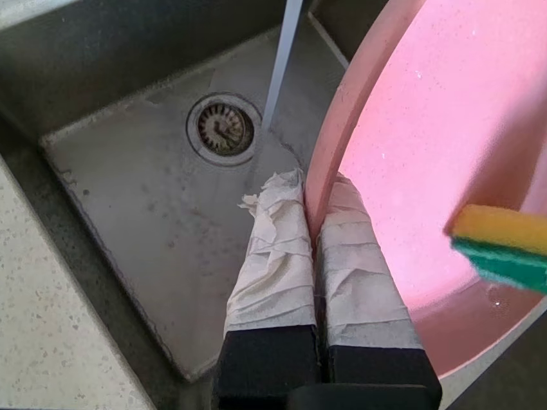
- true width of the drain strainer at (224,118): 9.7 cm
- farther from viewpoint the drain strainer at (224,118) vs the wide pink plate at (504,112): The drain strainer
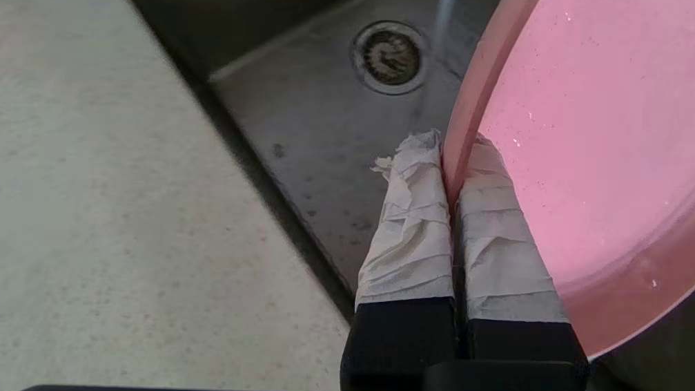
- farther from viewpoint the drain strainer at (389,46) vs the wide pink plate at (650,92): The drain strainer
